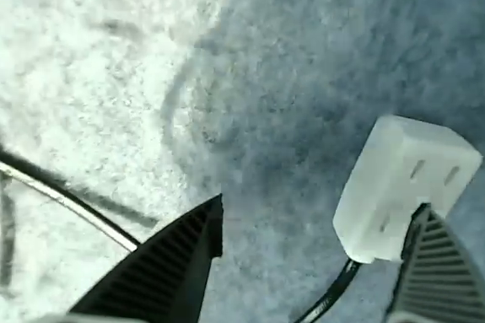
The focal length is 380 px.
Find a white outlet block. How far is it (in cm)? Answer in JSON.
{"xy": [412, 164], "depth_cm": 11.5}
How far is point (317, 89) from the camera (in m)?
0.119
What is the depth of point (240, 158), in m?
0.129
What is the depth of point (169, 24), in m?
0.105
